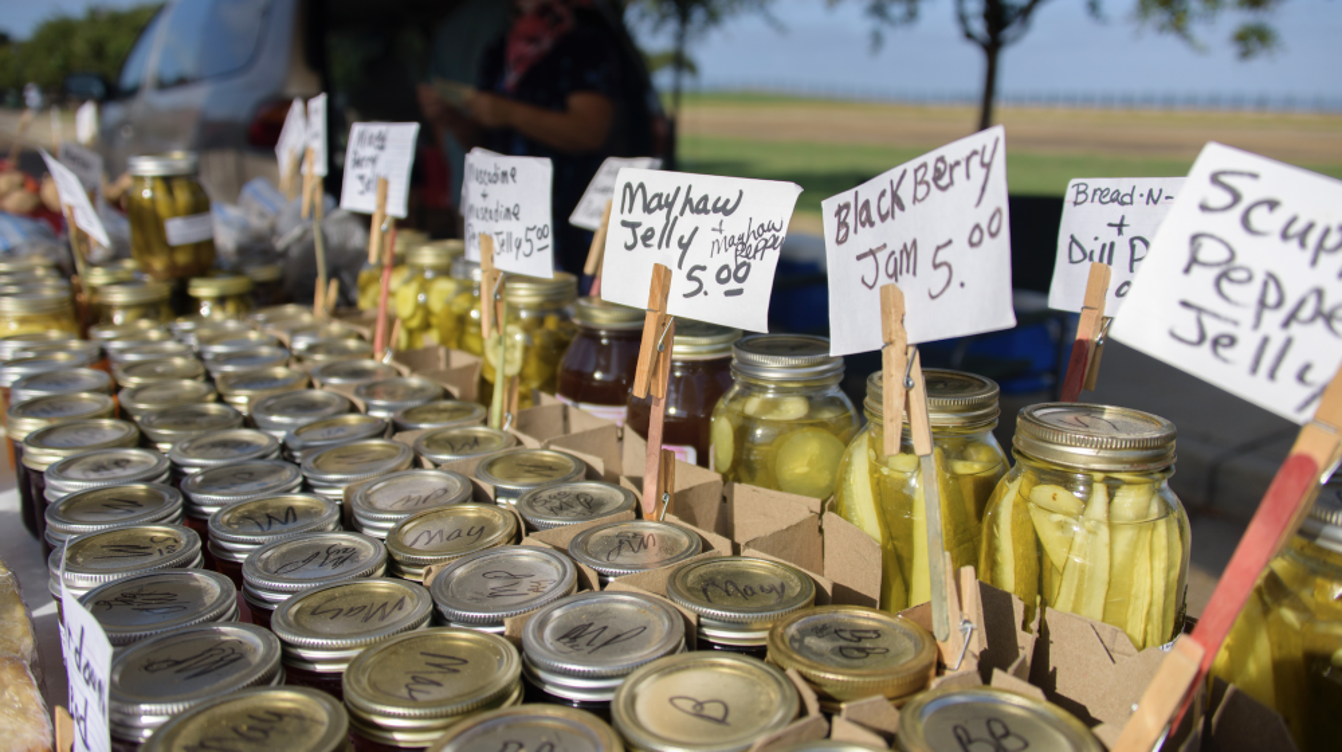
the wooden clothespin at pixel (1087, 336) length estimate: 7 centimetres
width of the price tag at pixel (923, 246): 12 centimetres
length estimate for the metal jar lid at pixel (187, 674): 8 centimetres
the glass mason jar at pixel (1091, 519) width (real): 9 centimetres
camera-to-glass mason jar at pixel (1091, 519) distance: 47 centimetres
